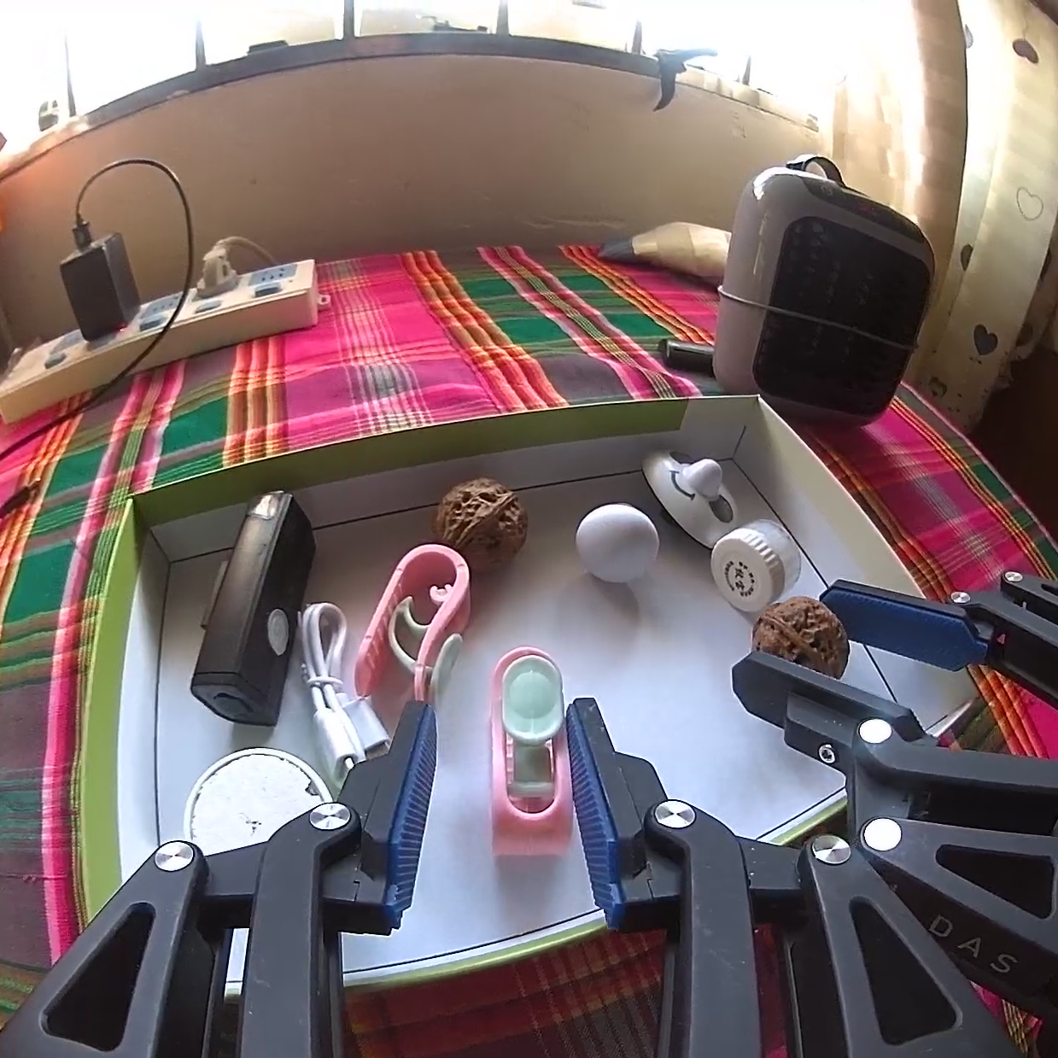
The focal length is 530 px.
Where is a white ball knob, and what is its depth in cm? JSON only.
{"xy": [616, 542], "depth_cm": 15.4}
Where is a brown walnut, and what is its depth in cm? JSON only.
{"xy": [800, 636], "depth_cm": 13.0}
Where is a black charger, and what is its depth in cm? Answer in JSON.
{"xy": [101, 288], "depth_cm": 22.4}
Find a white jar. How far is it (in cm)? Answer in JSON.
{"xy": [749, 576], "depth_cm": 15.1}
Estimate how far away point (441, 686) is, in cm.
13.5
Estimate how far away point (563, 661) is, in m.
0.150
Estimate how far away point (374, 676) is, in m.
0.138
